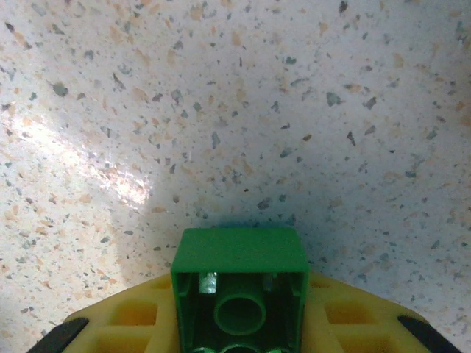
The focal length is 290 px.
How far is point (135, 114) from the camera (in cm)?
7.6
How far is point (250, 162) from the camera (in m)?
0.080
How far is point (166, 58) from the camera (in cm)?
7.1
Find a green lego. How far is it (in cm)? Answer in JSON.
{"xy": [239, 279], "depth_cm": 7.7}
